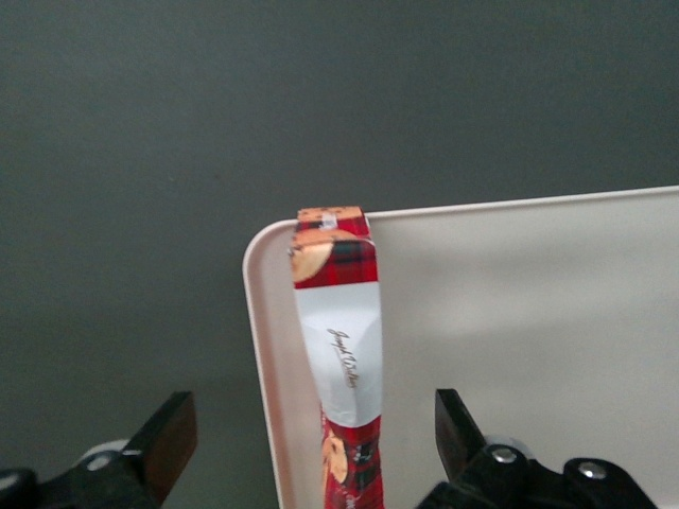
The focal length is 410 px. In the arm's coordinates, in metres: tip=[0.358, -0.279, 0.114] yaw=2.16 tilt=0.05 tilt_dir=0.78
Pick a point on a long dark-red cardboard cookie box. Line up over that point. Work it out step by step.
Long dark-red cardboard cookie box: at (343, 370)
Where the gripper would land: (314, 371)
Gap right in the picture: about 0.013 m
Gap up in the picture: about 0.001 m
Picture right, in the arm's axes = (cos(yaw), sin(yaw)) = (cos(2.16), sin(2.16)) = (-0.556, 0.831)
Picture up, in the arm's axes = (-sin(yaw), cos(yaw)) = (-0.831, -0.556)
Move = gap right * picture right + gap up * picture up = 0.013 * (-0.556, 0.831) + 0.001 * (-0.831, -0.556) = (-0.008, 0.010) m
Goal = tip + move = (0.358, -0.279) + (-0.008, 0.010) = (0.350, -0.269) m
Distance to move = sqrt((-0.008)^2 + 0.010^2) = 0.013 m
Lined up before moving (within 0.02 m)? 0.013 < 0.02, so yes
